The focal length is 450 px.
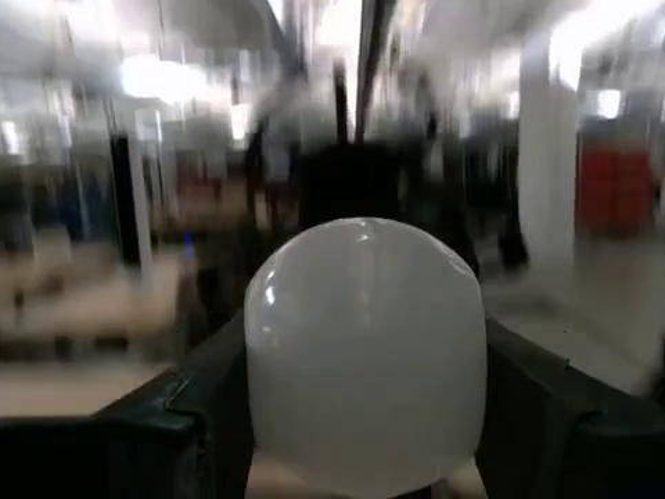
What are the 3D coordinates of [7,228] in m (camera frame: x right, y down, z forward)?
(-2.557, -0.169, 3.446)

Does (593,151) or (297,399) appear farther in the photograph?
(593,151)

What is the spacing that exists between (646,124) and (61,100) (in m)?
4.576

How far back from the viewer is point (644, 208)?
3.570 meters

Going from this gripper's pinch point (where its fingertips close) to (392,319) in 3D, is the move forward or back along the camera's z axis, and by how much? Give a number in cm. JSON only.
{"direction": "back", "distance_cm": 2.9}

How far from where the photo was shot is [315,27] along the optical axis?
3.376 meters

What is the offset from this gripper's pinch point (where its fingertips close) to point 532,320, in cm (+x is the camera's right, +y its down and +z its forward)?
(122.5, 42.1, 267.0)

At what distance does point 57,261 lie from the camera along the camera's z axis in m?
3.161

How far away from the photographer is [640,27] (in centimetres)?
346.8

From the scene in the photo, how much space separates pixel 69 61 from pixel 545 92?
3.837 m

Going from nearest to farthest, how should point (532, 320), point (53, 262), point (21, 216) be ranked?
1. point (532, 320)
2. point (53, 262)
3. point (21, 216)

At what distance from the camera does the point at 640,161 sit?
355.0 cm

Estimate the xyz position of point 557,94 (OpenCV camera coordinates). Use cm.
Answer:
(186.3, -127.9, 374.3)

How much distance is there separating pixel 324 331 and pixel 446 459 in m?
0.032

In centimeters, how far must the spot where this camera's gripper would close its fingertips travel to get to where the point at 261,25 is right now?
377.9

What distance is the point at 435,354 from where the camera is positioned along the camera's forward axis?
0.080 metres

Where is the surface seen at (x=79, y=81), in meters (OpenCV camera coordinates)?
(-1.992, -1.325, 3.475)

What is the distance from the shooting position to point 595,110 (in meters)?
3.641

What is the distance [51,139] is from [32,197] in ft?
1.590

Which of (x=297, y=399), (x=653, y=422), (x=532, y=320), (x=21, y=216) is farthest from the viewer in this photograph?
(x=21, y=216)

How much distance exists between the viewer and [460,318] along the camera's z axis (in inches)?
3.28

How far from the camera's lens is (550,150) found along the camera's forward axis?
380.8 centimetres

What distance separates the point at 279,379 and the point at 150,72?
3.998 meters

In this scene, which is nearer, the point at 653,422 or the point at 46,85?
the point at 653,422

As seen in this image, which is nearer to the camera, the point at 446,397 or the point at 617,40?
the point at 446,397

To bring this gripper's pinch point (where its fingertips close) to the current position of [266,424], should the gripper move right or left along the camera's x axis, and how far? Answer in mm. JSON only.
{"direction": "left", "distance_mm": 20}

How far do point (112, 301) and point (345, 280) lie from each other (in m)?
2.673
